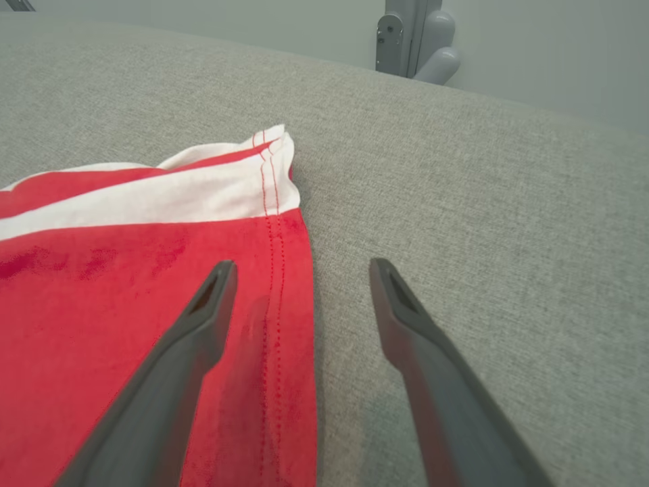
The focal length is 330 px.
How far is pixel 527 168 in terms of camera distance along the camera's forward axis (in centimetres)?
17.0

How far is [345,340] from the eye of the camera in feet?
0.437

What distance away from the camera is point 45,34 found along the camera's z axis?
271 mm

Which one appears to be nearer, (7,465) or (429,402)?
(429,402)

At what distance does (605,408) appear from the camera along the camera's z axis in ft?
0.392

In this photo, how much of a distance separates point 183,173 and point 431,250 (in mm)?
125

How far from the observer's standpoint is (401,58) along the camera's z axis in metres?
0.438

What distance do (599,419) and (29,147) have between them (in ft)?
1.066

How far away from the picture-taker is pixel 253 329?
0.425ft

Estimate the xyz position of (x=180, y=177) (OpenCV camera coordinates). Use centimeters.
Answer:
(-7.3, -3.4, 16.2)

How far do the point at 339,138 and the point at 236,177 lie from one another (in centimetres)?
6.0

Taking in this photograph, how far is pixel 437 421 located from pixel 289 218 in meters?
0.109

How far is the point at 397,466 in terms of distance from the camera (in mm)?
115

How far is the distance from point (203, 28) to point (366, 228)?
1.815 ft

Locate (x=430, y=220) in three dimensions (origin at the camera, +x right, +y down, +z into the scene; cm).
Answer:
(4.7, -1.0, 15.5)

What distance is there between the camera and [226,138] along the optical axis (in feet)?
0.612

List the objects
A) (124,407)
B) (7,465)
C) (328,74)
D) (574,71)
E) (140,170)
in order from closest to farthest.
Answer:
(124,407) → (7,465) → (140,170) → (328,74) → (574,71)

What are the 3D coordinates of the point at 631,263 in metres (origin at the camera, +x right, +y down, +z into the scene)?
(0.123, 0.008, 0.141)

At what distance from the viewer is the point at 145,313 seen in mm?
135

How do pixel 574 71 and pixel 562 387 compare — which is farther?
pixel 574 71

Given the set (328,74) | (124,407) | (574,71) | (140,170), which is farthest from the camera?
(574,71)

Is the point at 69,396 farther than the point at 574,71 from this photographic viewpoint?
No

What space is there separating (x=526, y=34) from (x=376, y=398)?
40.2 cm
